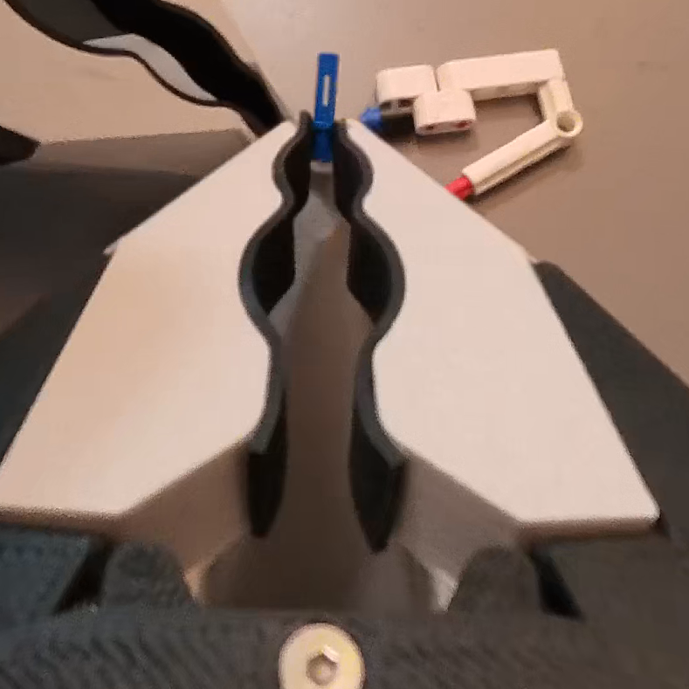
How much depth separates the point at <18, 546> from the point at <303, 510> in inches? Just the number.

3.8

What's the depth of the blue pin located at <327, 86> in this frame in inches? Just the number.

5.7

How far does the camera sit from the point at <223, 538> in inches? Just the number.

3.1

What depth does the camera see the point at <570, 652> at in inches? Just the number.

2.3

